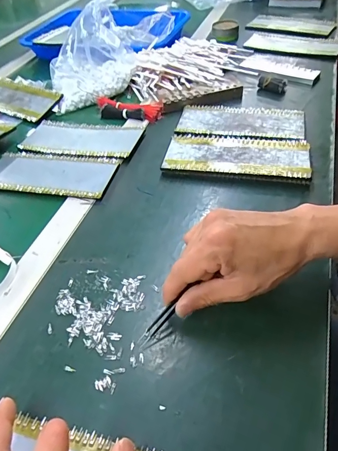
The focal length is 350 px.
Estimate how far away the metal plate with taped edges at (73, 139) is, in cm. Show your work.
Endpoints: (26, 136), (136, 145)
True span ≈ 18.4 cm
Apparent span = sqrt((136 - 26)^2 + (145 - 136)^2) = 110 px
Depth = focal length * true span / apparent span = 350 * 18.4 / 110 = 58.5 cm
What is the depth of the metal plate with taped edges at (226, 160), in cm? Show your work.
Endpoints: (165, 152), (310, 162)
True span ≈ 20.9 cm
Apparent span = sqrt((310 - 165)^2 + (162 - 152)^2) = 145 px
Depth = focal length * true span / apparent span = 350 * 20.9 / 145 = 50.4 cm
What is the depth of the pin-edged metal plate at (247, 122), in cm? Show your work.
Endpoints: (180, 118), (304, 125)
True span ≈ 20.3 cm
Apparent span = sqrt((304 - 180)^2 + (125 - 118)^2) = 124 px
Depth = focal length * true span / apparent span = 350 * 20.3 / 124 = 57.3 cm
